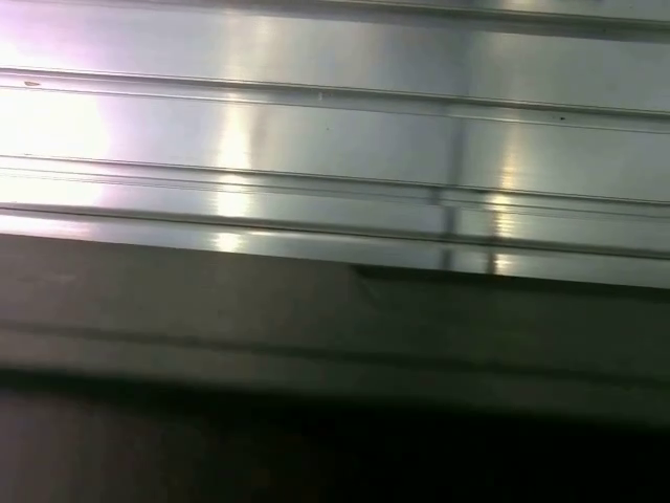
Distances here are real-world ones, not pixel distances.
The vector from the point at (110,186) to the point at (460,212) has a length of 0.175 metres.
Seen from the camera, the point at (460,212) lies at a depth of 0.204 metres.
The distance from the point at (468,190) to the point at (488,118) is 0.034 metres.
The distance between the lens and the point at (110,186) is 0.206 metres.
The camera's distance to the point at (114,236) comes out to 0.208 metres.
The depth of the point at (129,212) is 0.208 metres.
Seen from the camera, the point at (293,210) lies at a depth of 0.207 metres.
Taking depth into account, the point at (129,212) and the point at (293,210) are 0.083 metres apart.
